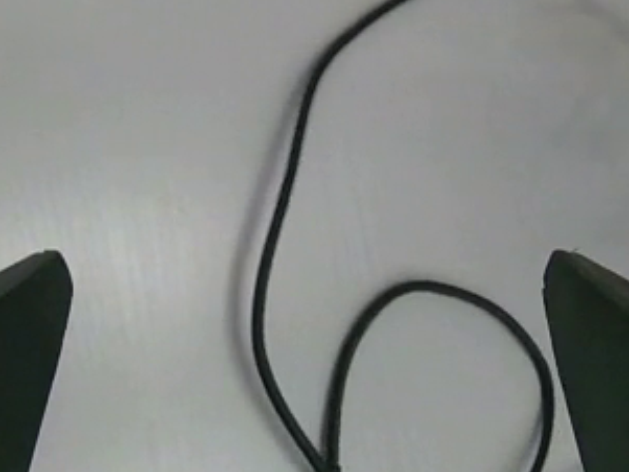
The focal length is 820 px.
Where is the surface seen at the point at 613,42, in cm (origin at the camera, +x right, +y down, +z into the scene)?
(17.9, -11.6, 48.3)

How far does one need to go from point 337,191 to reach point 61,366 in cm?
14.2

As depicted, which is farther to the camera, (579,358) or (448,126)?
(448,126)

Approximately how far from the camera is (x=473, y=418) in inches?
16.10

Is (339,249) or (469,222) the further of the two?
(469,222)

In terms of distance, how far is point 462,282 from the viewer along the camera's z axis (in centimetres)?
41.0

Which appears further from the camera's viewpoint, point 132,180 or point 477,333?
point 477,333

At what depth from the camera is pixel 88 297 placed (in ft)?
1.026

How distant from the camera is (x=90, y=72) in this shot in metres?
0.317

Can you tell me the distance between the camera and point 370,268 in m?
0.381

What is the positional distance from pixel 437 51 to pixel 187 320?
0.188m

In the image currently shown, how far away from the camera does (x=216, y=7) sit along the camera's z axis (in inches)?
13.66

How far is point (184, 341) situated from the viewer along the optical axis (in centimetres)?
33.2

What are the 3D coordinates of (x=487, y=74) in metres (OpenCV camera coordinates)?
(0.091, -0.086, 0.428)

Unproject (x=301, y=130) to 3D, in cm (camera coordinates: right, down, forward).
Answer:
(-0.6, -4.7, 35.9)

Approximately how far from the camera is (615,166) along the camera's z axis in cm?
47.5

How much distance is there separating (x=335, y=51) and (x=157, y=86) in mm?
89

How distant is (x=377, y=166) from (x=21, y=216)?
0.164 metres

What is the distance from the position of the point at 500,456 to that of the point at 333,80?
20.4 centimetres

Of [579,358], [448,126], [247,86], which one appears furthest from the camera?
[448,126]

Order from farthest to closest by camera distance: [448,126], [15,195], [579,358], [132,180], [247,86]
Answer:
[448,126], [247,86], [132,180], [15,195], [579,358]

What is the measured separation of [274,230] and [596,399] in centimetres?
23.5

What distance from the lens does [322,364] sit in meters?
0.365
